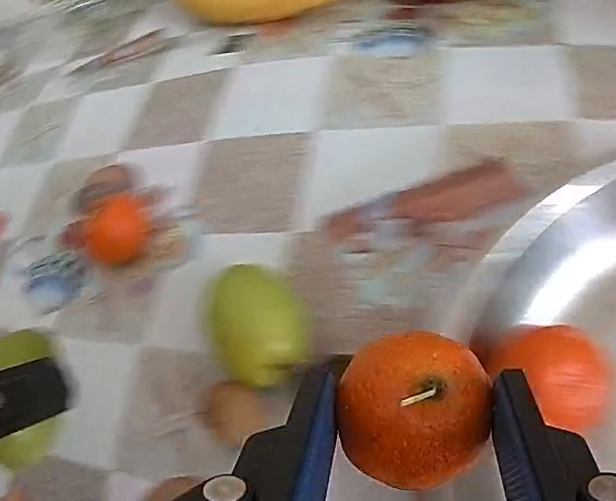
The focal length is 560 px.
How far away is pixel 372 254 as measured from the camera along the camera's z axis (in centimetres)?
24.1

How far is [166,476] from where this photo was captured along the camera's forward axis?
0.217 meters

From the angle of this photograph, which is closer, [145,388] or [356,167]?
[145,388]

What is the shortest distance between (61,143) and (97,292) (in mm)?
145

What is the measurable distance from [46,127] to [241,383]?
0.287 meters

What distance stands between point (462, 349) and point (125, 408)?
0.175m

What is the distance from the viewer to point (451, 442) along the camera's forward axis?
112 mm

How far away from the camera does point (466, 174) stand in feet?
0.811

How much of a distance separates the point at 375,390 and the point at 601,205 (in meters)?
0.132

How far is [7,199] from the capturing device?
361mm

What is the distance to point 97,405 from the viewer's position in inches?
9.70

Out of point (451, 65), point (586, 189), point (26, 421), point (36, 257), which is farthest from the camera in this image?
point (36, 257)

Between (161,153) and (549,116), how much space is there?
218 millimetres

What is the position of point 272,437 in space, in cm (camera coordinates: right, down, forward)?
(-0.7, 3.4, 9.9)

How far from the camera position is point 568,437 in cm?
8.9

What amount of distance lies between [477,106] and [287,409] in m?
0.173

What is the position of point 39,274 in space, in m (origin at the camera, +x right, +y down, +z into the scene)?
(-0.162, 0.015, 0.308)

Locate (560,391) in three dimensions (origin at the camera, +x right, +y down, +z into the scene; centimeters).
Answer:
(7.6, 4.4, 15.5)

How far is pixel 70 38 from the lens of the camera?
0.475 m

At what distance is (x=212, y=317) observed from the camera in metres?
0.211

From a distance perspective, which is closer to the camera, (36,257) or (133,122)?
(36,257)

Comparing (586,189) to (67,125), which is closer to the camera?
(586,189)

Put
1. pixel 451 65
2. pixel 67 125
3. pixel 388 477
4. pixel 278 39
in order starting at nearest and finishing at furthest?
pixel 388 477
pixel 451 65
pixel 278 39
pixel 67 125
